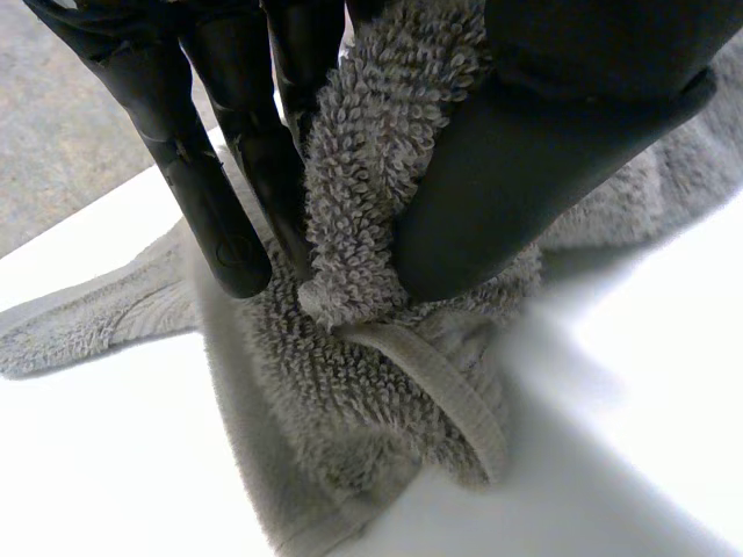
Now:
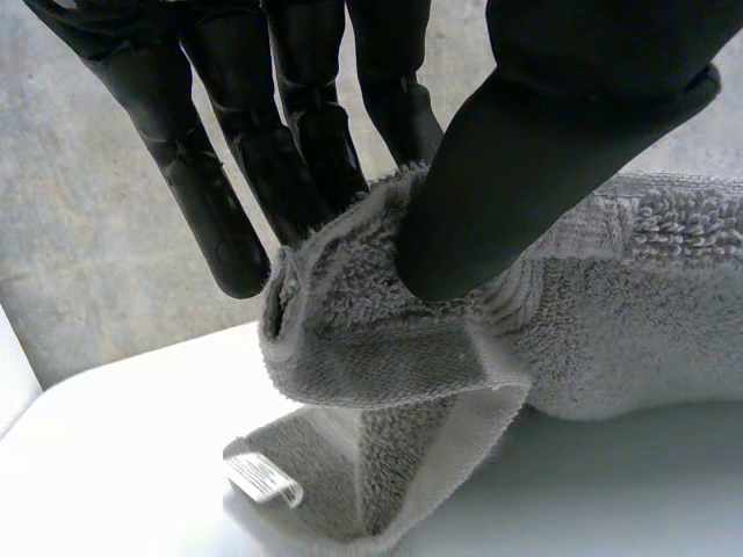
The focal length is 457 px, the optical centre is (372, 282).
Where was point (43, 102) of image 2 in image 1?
out of view
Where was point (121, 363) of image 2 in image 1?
out of view
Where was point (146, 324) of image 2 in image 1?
out of view
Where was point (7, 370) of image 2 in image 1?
out of view
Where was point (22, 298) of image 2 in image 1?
out of view
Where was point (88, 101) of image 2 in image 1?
out of view
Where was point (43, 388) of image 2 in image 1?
out of view
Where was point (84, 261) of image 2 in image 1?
out of view
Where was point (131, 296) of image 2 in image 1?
out of view
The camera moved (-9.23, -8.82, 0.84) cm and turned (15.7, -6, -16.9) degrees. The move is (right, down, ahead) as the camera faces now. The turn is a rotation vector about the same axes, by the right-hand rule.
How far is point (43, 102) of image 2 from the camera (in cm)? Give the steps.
In image 1: out of view, so can't triangulate
Depth by eye ≈ 50.7 cm
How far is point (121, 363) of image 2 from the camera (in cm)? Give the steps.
In image 1: out of view, so can't triangulate
Depth by eye ≈ 57.2 cm
